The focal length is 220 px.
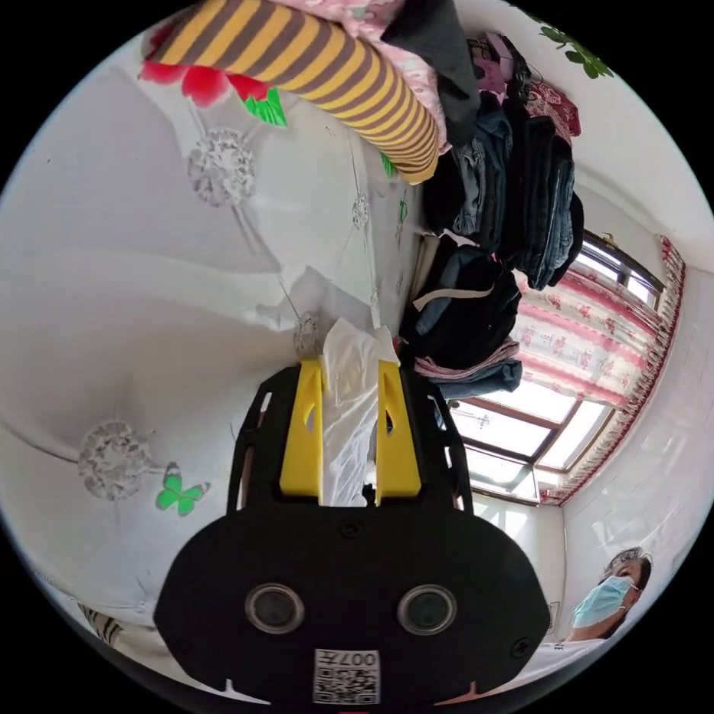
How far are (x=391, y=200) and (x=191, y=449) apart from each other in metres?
0.282

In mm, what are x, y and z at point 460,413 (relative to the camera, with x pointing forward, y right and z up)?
(2184, 1157, -620)

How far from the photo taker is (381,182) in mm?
170

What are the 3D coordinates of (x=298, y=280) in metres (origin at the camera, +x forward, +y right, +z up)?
(0.118, -0.034, 0.045)

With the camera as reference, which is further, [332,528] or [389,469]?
[389,469]

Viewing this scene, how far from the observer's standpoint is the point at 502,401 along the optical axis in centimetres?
191.9

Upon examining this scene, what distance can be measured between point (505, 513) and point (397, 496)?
2.835 meters

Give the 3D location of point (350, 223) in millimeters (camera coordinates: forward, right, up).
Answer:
(148, -5, 103)

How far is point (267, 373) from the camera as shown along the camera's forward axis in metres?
0.116

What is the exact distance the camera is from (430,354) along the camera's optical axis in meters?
0.513

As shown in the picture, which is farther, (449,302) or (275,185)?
(449,302)

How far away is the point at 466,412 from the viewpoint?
2.145 meters

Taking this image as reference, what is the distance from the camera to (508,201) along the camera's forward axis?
27.8 cm

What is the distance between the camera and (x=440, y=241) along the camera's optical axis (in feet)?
1.405

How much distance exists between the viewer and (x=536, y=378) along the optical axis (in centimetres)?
144.8

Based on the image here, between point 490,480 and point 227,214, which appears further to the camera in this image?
point 490,480

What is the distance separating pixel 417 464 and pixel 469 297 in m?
0.432

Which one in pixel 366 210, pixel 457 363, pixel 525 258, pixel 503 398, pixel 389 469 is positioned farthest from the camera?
pixel 503 398

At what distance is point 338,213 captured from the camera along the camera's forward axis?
0.130 meters

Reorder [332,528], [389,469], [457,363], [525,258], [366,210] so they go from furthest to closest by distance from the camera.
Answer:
[457,363], [525,258], [366,210], [389,469], [332,528]

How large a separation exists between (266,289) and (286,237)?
29mm

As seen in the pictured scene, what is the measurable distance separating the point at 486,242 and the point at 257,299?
465 millimetres

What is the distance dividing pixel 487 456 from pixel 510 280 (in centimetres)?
244.6
